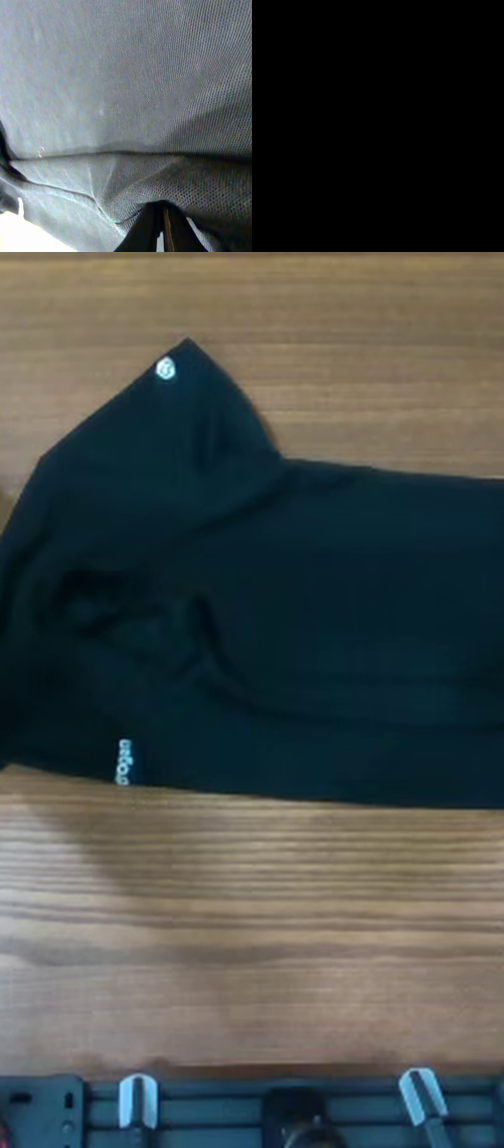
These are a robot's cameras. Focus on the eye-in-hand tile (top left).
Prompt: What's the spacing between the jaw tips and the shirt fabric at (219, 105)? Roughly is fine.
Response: 5 centimeters

